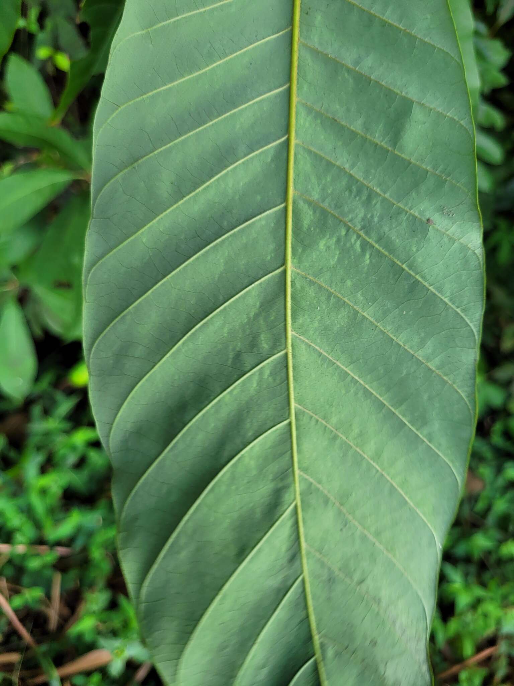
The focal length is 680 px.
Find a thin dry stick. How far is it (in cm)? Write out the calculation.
Location: (468, 662)
Edges: (438, 678), (497, 647)
Apparent span = sqrt((497 - 438)**2 + (678 - 647)**2) = 67 px
Actual span ~ 5.1 cm
Distance = focal length * actual span / apparent span = 680 * 5.1 / 67 = 51.8 cm
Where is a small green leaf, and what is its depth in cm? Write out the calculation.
Location: (60, 269)
Edges: (53, 332), (73, 197)
Apparent span = sqrt((73 - 53)**2 + (332 - 197)**2) = 136 px
Actual span ~ 9.4 cm
Distance = focal length * actual span / apparent span = 680 * 9.4 / 136 = 47.0 cm
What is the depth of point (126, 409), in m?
0.27
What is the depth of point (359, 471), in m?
0.26
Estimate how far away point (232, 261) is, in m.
0.27
